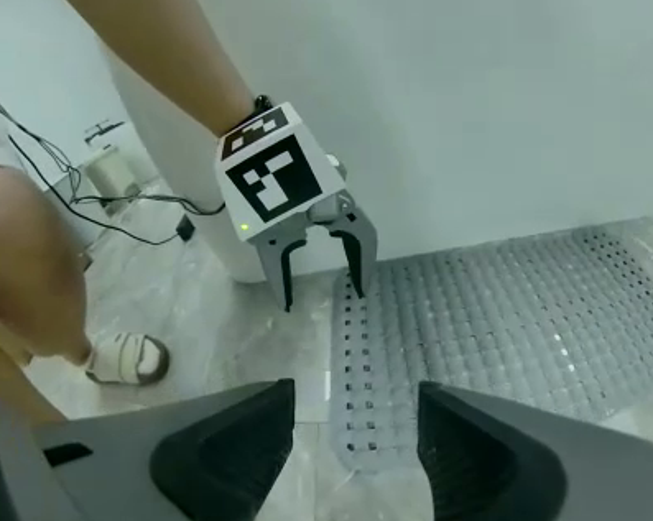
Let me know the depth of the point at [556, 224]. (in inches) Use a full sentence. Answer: Judging by eye, the point at [556, 224] is 16 in from the camera.
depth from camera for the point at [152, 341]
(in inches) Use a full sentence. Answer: Along the camera's viewing axis, the point at [152, 341] is 19 in out.
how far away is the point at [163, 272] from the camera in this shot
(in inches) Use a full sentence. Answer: The z-distance from the camera to the point at [163, 272] is 28 in.
